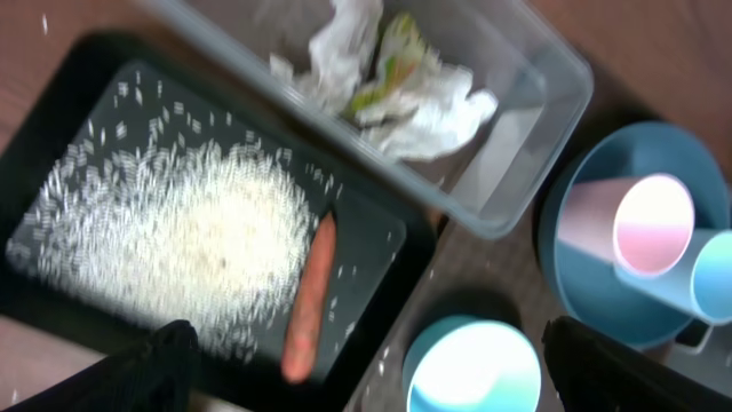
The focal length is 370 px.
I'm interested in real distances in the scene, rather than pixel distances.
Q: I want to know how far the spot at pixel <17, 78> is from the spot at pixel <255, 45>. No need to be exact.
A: 6 inches
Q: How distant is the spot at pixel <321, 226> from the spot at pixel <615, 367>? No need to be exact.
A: 9 inches
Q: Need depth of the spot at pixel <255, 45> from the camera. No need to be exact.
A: 11 inches
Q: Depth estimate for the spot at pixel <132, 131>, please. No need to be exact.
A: 10 inches
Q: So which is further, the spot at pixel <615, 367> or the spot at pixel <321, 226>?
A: The spot at pixel <321, 226>
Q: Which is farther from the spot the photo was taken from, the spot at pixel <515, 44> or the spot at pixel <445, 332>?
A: The spot at pixel <445, 332>
